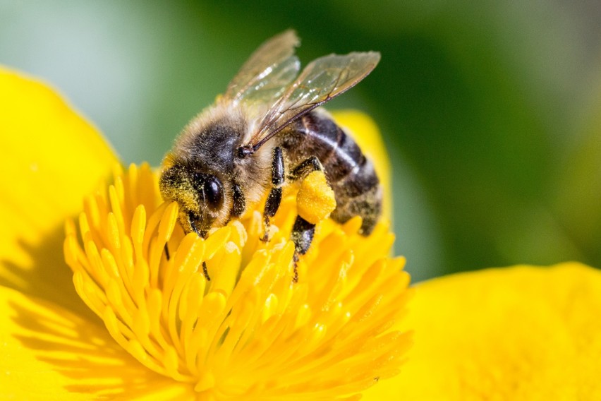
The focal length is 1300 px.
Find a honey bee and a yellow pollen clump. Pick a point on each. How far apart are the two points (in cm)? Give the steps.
Honey bee: at (271, 142), depth: about 6.3 cm
Yellow pollen clump: at (315, 198), depth: about 6.3 cm
Difference in the image plane: about 0.3 cm
Depth difference = 6.3 - 6.3 = 0.0 cm
Distance = sqrt(difference in the image plane^2 + depth difference^2) = sqrt(0.3^2 + 0.0^2) = 0.3 cm
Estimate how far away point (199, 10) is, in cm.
8.6
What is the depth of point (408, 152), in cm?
8.9
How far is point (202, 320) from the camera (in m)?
0.060
